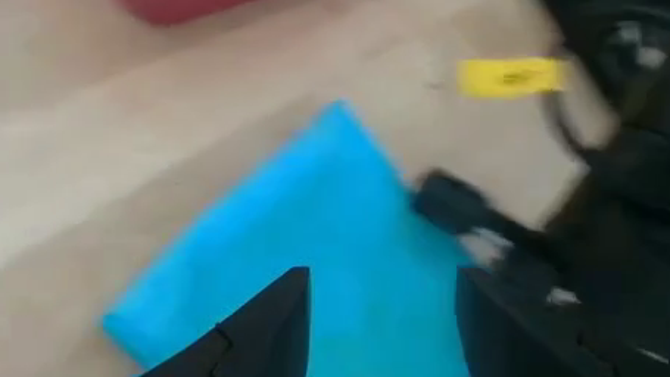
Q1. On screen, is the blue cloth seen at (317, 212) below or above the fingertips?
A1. Above

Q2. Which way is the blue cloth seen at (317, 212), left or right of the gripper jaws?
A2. Left

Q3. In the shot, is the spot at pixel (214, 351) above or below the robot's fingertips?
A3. Below

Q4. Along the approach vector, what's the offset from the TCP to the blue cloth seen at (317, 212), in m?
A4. 0.116 m

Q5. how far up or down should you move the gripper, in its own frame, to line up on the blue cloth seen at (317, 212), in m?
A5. 0.025 m down

